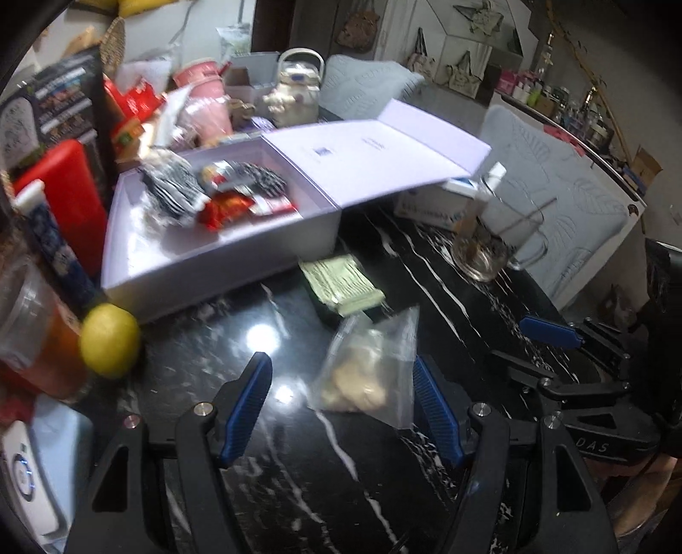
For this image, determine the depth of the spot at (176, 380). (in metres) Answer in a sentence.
Measured from the camera, the spot at (176, 380) is 0.169 metres away.

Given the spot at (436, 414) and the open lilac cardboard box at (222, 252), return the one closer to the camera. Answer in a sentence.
Between the spot at (436, 414) and the open lilac cardboard box at (222, 252), the one closer to the camera is the spot at (436, 414).

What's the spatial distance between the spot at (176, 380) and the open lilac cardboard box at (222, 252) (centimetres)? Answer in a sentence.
Measured point to point, the spot at (176, 380) and the open lilac cardboard box at (222, 252) are 11.1 centimetres apart.

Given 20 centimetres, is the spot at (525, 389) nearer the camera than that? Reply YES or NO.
YES

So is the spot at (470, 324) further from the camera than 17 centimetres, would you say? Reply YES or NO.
YES

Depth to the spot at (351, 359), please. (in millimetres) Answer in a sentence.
The spot at (351, 359) lies at roughly 194 millimetres from the camera.

